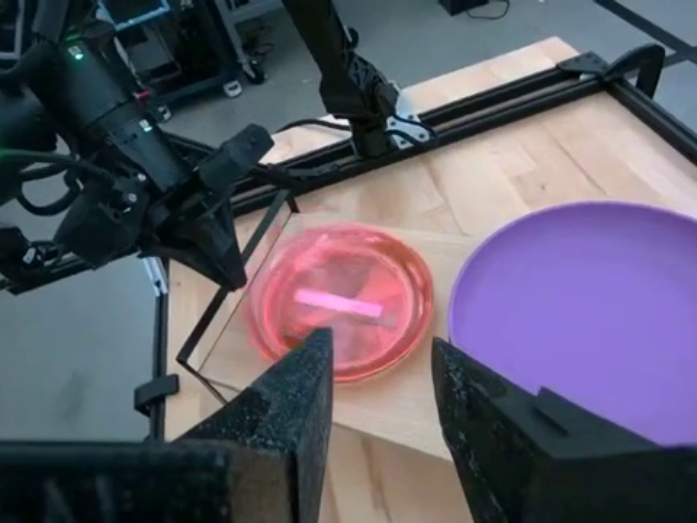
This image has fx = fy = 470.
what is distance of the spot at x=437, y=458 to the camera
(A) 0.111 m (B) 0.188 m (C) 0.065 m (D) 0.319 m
D
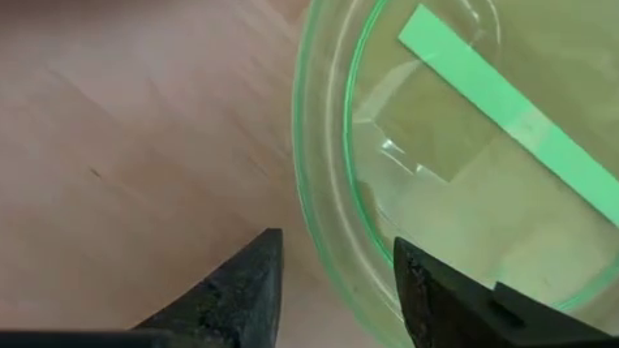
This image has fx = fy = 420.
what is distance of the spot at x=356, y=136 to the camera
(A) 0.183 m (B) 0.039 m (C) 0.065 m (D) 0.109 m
D
